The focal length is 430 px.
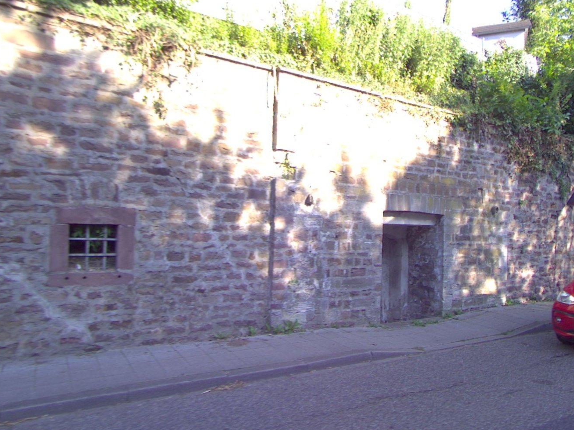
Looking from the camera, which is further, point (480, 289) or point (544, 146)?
point (544, 146)

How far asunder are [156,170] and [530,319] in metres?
6.78

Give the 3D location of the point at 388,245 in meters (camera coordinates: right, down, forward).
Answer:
(2.24, 0.64, 9.32)

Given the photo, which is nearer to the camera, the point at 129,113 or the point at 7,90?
the point at 7,90

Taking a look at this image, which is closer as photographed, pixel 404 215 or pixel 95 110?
pixel 95 110

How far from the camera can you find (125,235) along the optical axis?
5.35 metres

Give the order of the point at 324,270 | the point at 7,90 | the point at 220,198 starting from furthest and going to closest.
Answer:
the point at 324,270 > the point at 220,198 > the point at 7,90

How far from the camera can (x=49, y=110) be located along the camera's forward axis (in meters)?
4.96

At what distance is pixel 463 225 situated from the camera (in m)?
8.62

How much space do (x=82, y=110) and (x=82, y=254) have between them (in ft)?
5.65

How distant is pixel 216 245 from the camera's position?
602cm

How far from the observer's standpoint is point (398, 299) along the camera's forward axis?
911 centimetres

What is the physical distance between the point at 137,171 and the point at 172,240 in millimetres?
948

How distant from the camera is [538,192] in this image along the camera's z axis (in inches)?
394

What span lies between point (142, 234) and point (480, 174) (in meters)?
6.92

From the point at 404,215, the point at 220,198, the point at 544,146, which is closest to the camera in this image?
the point at 220,198

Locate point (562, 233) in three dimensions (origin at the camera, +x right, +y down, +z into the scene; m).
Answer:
(6.93, 0.45, 10.60)

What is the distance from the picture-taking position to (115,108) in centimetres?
526

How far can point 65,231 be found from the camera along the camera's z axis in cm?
545

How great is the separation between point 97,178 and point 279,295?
293 cm

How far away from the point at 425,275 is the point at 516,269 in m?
2.69

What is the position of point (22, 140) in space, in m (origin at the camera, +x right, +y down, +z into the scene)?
(-2.90, -0.78, 4.81)

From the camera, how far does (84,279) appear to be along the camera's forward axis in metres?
5.16
